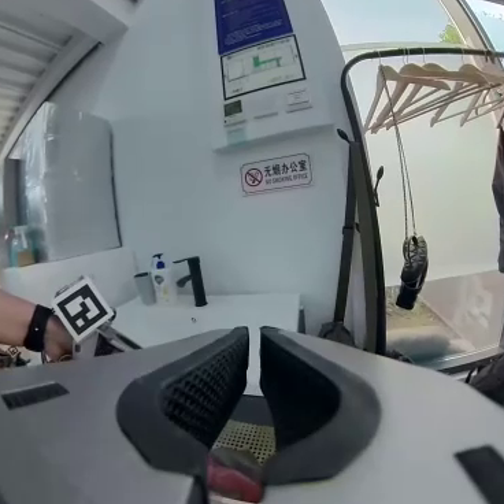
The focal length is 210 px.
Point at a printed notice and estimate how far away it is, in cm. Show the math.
Position in the image: (291, 171)
Opposite edges: (242, 180), (311, 168)
Size in the image = √((311 - 242)² + (180 - 168)²) = 70 px
Actual size ≈ 24.7 cm
Depth = focal length × actual size / size in the image = 210 × 24.7 / 70 = 74.1 cm
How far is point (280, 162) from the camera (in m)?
0.700
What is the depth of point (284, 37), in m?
0.615
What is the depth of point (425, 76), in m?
0.430
